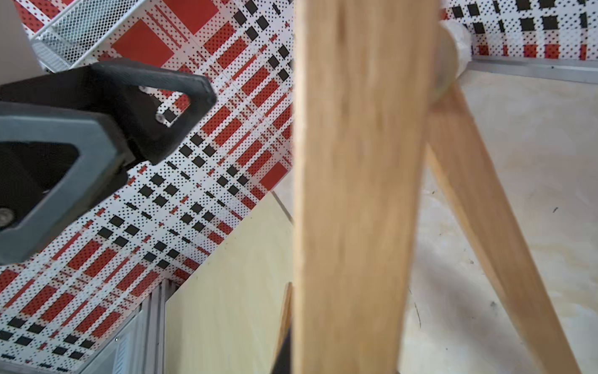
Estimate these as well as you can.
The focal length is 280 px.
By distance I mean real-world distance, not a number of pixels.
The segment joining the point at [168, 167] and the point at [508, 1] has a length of 663 millimeters.
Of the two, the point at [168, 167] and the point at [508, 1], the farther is the point at [168, 167].
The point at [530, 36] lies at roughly 392 millimeters from the camera.
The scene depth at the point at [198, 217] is 682 millimeters.
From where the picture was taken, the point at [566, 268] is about 240 millimeters away.
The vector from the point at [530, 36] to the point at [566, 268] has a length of 344 millimeters.
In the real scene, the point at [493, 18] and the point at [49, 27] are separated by 682 millimeters, point to point.
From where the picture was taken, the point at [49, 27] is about 429 millimeters away.
